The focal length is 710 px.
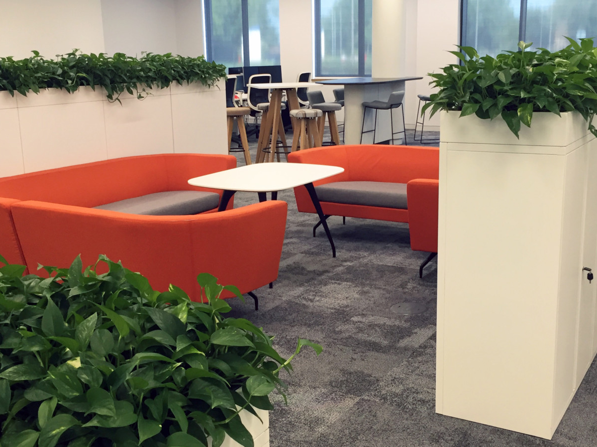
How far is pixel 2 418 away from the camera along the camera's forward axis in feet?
3.42

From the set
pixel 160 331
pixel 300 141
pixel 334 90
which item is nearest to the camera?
pixel 160 331

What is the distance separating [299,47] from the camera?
13.8 metres

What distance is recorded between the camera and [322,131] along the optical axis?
8.78 meters

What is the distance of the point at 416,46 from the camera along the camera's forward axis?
1256 cm

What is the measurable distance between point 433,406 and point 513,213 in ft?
2.81

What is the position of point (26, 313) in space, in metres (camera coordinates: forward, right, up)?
(1.22, -0.47, -0.16)

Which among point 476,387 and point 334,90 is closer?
point 476,387

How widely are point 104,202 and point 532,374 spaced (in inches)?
130

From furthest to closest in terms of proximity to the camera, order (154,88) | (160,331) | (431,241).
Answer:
1. (154,88)
2. (431,241)
3. (160,331)

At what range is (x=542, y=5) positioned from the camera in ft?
38.2

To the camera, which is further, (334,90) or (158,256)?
(334,90)

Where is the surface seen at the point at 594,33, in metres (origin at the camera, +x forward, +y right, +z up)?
(11.28, 4.74, 3.06)

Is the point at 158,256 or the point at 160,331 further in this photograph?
the point at 158,256

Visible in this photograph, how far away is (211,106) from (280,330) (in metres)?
3.01

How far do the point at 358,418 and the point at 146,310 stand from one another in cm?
163

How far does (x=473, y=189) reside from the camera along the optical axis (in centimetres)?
240

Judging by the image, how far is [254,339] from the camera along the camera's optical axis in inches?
46.9

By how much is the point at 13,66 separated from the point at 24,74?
0.08 meters

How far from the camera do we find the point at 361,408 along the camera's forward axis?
272 centimetres

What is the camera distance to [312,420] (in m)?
2.63

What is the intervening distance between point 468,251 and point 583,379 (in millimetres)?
911

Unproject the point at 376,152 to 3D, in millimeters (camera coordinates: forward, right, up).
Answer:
(5548, 617, 562)
